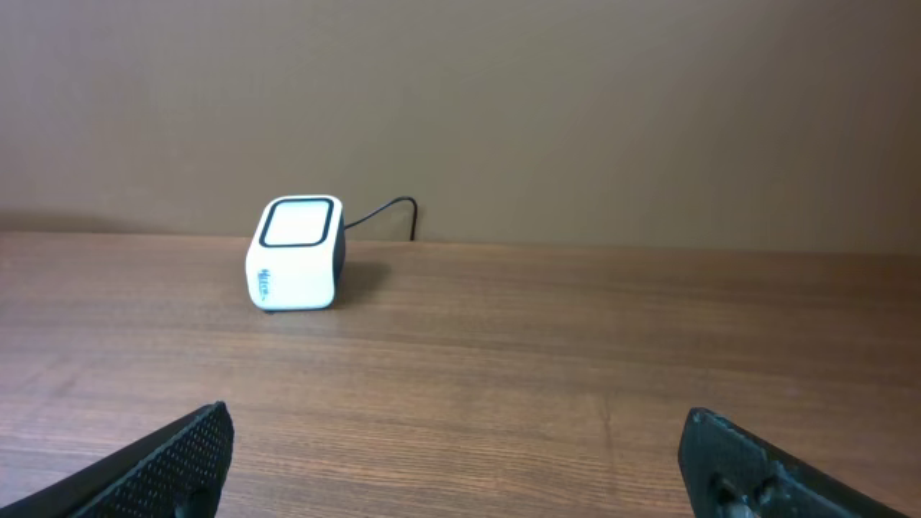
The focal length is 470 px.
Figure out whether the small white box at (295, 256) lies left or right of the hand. left
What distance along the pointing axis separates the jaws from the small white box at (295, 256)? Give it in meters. 0.356 meters
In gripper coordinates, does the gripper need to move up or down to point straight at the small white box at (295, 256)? down
